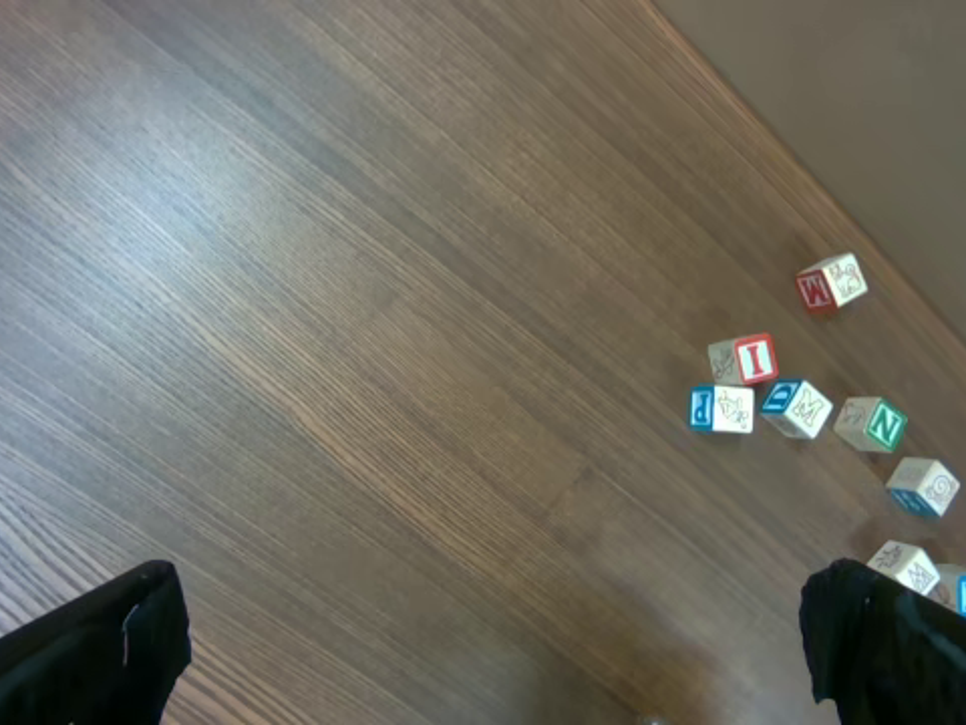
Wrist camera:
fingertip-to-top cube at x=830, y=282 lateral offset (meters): 0.228 right
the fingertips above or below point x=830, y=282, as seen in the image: below
